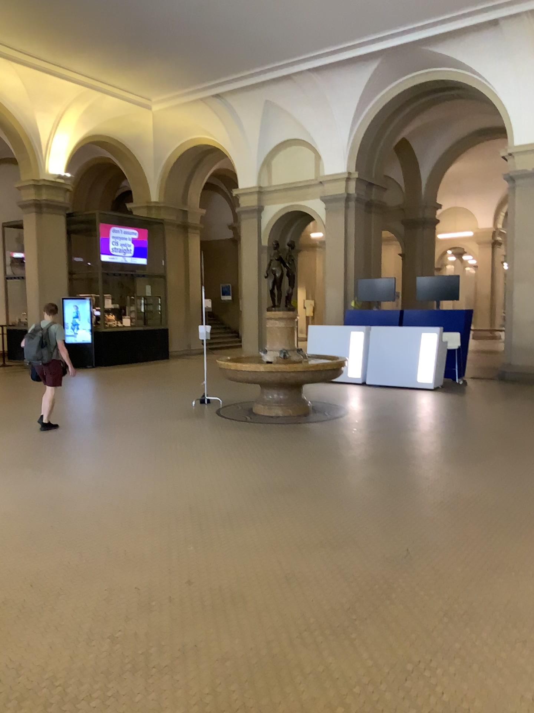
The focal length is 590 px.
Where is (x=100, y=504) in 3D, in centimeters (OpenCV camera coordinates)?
(-129, 121, 459)

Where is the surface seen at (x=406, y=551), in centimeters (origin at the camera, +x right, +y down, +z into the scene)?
(89, 128, 374)

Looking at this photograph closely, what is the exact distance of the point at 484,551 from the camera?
12.2ft

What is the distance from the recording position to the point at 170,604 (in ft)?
10.2

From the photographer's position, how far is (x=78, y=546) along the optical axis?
151 inches

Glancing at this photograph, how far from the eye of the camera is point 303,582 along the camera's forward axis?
3357mm

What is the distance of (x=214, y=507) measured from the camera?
4543mm

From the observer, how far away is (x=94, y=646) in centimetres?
274

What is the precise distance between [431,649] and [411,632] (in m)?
0.15

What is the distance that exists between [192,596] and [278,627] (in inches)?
21.8

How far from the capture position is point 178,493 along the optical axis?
15.9 feet

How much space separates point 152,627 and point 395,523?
196 cm

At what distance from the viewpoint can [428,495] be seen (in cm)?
470

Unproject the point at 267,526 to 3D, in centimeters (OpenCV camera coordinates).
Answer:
(1, 125, 417)

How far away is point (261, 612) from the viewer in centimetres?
303
